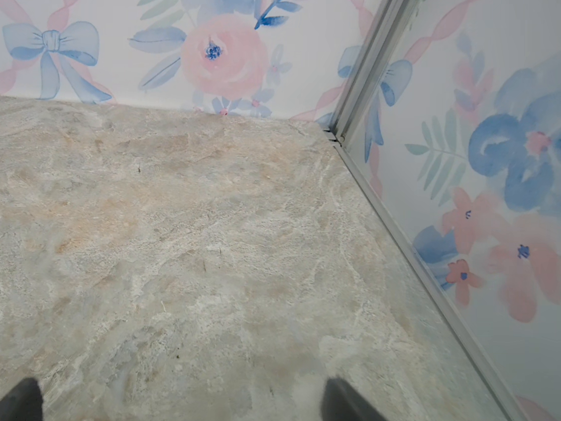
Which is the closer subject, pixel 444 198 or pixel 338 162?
pixel 444 198

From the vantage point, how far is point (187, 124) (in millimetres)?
516

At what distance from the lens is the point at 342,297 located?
0.36m

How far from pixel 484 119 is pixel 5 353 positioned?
516 mm

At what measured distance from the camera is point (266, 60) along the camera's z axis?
560mm

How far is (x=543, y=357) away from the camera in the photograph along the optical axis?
1.265 feet

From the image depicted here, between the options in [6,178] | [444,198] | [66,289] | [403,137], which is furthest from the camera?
[403,137]

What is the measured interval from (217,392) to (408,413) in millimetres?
152

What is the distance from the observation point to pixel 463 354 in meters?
0.36

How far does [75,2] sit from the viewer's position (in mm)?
419

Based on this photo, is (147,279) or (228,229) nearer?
(147,279)

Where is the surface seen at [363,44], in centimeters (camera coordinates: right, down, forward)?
(12.3, -25.1, 58.8)

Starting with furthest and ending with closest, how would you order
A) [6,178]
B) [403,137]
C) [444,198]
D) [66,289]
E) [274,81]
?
1. [274,81]
2. [403,137]
3. [444,198]
4. [6,178]
5. [66,289]

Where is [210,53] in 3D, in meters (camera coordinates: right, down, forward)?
(-0.115, -0.238, 0.526)

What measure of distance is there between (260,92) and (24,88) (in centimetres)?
40.1

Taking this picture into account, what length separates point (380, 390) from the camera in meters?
0.31

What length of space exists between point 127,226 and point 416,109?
41.2cm

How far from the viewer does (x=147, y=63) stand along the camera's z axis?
19.78 inches

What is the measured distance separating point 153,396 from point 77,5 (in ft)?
1.62

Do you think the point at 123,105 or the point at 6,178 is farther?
the point at 123,105

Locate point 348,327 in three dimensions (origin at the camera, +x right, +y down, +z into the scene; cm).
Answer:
(5.7, 10.1, 34.0)

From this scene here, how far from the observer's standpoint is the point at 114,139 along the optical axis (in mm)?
436

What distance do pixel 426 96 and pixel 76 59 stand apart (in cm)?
51.1
